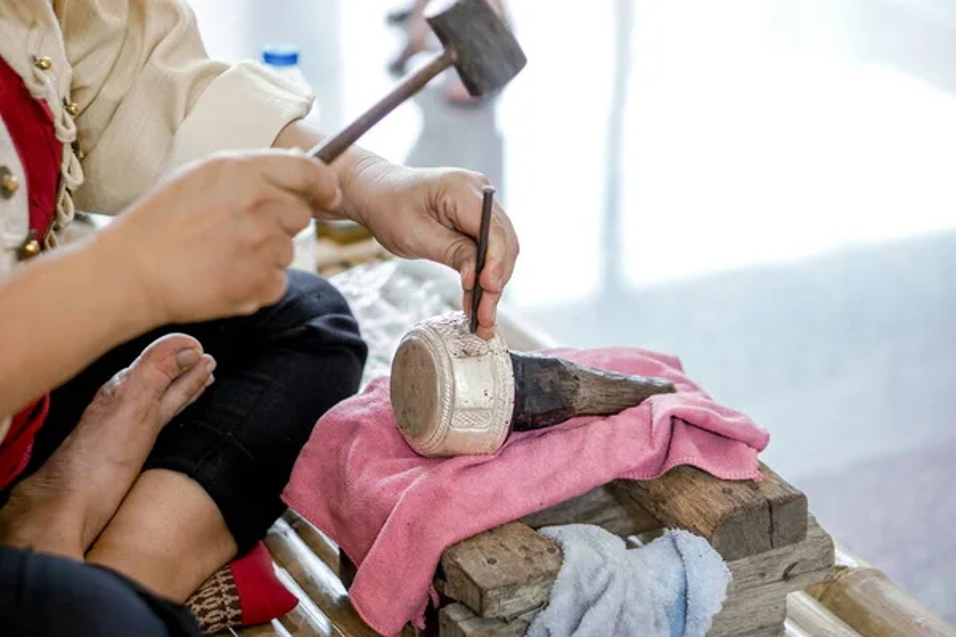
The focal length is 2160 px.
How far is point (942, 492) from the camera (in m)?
1.870
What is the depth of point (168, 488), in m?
1.331
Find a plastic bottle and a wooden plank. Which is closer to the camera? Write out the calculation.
Plastic bottle: at (295, 74), depth ≈ 178.4 cm
Wooden plank: at (725, 508), depth ≈ 126.3 cm
Compare the depths: 126.3 < 178.4
Closer to the camera: wooden plank
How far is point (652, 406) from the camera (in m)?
1.319
